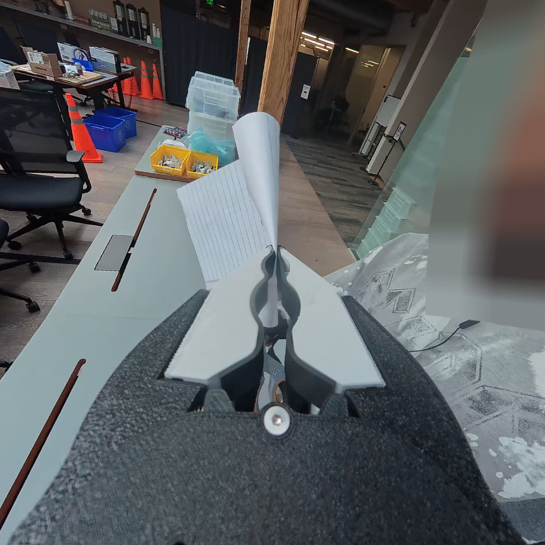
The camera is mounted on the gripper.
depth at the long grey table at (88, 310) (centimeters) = 82.7
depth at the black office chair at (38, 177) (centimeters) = 180.0
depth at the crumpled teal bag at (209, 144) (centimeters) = 177.5
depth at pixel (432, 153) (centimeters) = 194.2
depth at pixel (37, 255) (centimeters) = 180.8
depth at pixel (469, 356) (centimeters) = 28.3
